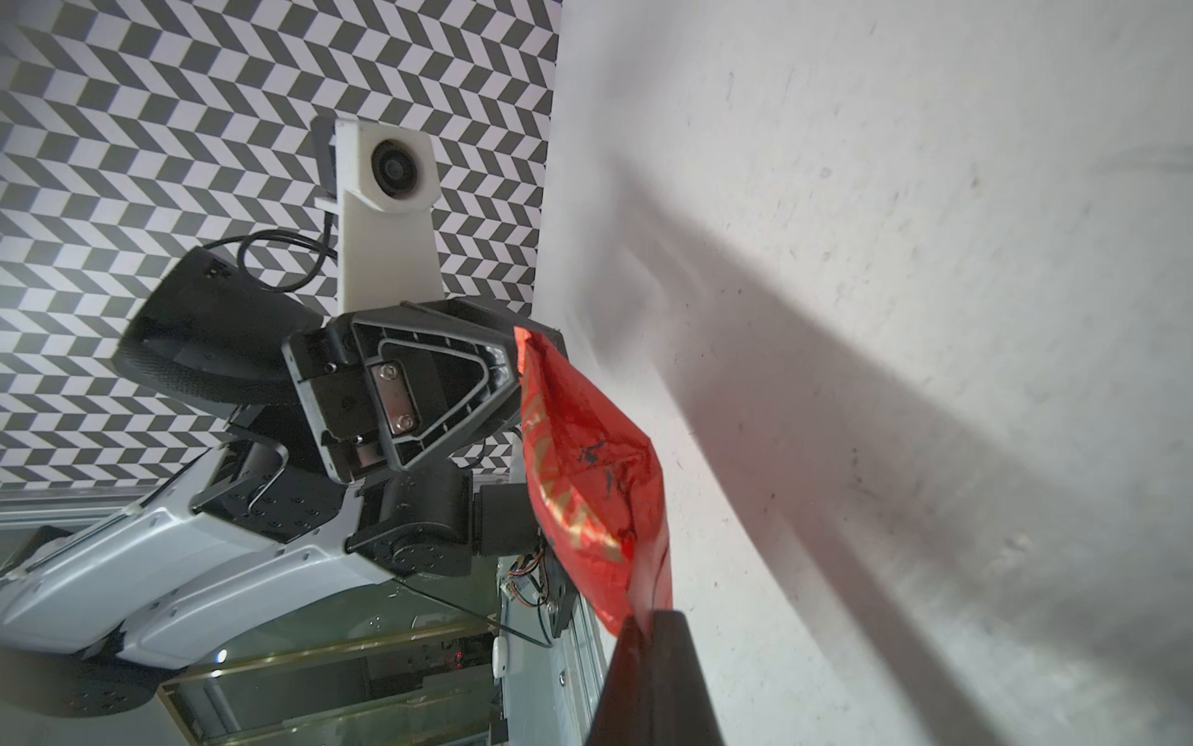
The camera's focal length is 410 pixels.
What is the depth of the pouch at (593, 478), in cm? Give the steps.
True span ≈ 3.3 cm
Edges: (528, 488), (662, 469)
Apparent span = √((662 − 528)² + (488 − 469)²) = 135 px
Depth = focal length × true span / apparent span = 410 × 3.3 / 135 = 10.0 cm
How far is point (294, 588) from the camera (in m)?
0.323
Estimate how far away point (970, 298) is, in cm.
7.4
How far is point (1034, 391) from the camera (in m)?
0.066
